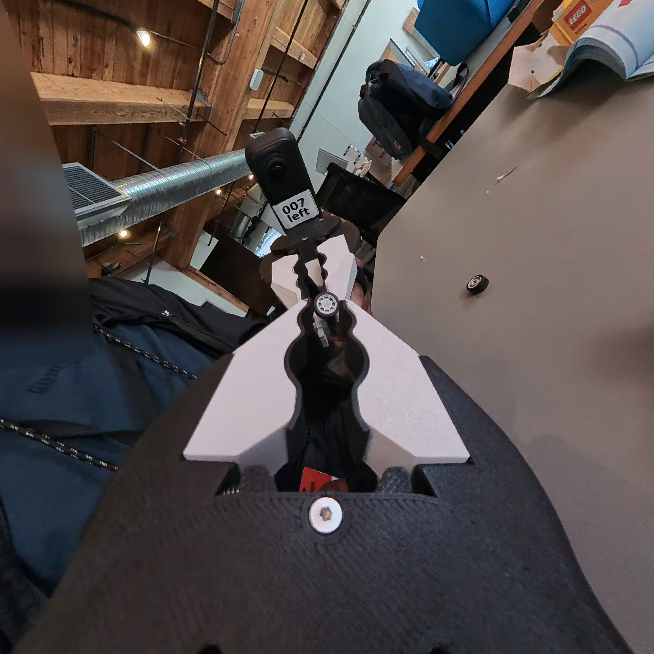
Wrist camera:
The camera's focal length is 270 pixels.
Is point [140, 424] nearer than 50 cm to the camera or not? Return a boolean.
true

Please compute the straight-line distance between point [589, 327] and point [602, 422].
approx. 4.5 cm

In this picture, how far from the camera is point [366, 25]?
approx. 489.6 cm

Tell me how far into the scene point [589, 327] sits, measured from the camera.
approx. 12.6 cm

